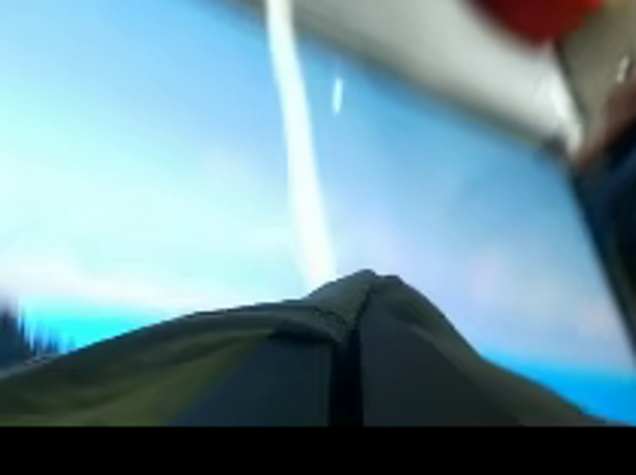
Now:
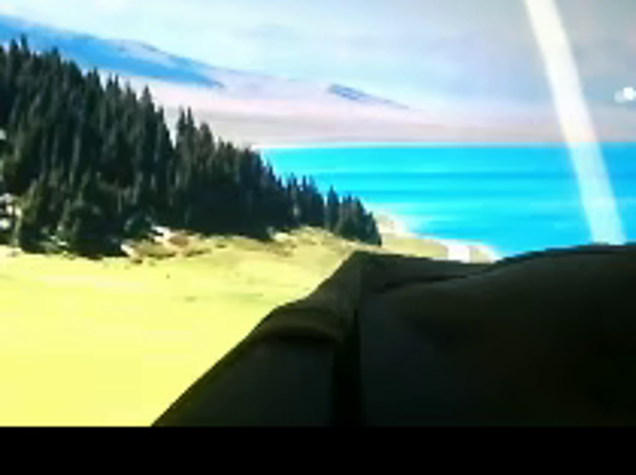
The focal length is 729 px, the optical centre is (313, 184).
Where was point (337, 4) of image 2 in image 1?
[99, 185]
